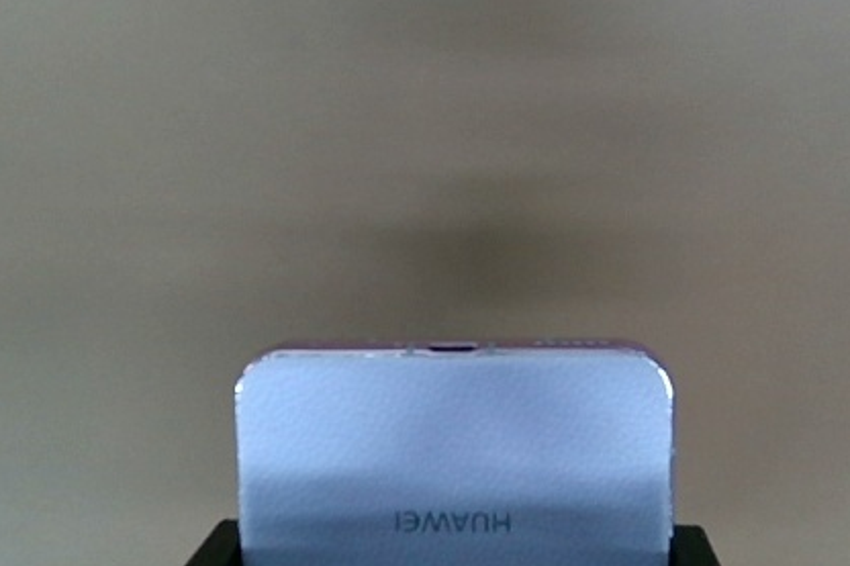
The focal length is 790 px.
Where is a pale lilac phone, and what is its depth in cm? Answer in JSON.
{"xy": [456, 503], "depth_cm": 12.8}
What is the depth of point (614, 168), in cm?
31.2
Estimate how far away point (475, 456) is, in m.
0.128
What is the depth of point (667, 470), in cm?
12.8
